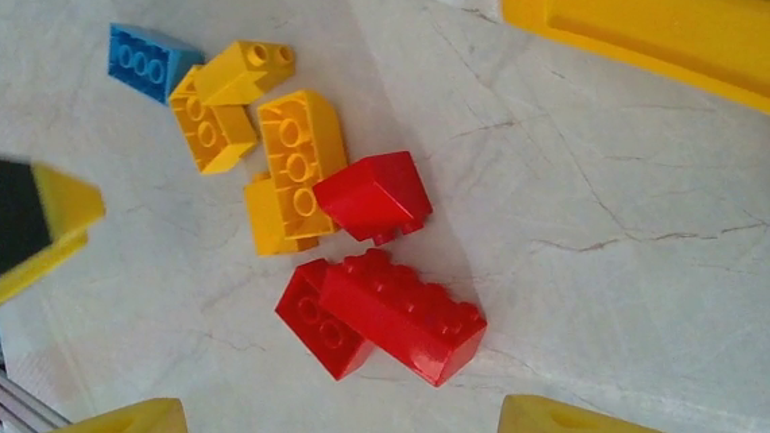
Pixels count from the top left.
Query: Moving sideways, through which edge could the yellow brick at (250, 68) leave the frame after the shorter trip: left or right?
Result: Left.
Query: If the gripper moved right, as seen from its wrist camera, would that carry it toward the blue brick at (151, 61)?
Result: No.
